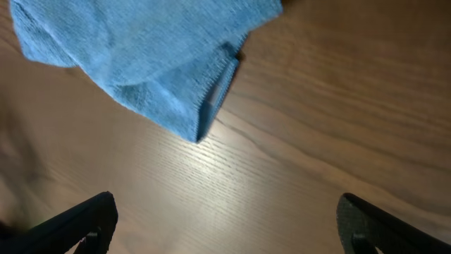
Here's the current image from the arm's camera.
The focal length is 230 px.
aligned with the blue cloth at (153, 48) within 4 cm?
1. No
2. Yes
1

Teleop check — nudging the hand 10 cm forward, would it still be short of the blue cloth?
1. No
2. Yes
2

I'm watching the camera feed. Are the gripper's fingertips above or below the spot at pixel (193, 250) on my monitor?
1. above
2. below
1

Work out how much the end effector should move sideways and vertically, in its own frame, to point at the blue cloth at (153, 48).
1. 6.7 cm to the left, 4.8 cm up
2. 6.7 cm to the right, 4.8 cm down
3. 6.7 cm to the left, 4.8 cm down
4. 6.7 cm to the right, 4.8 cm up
1

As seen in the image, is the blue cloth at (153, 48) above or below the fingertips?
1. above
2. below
1

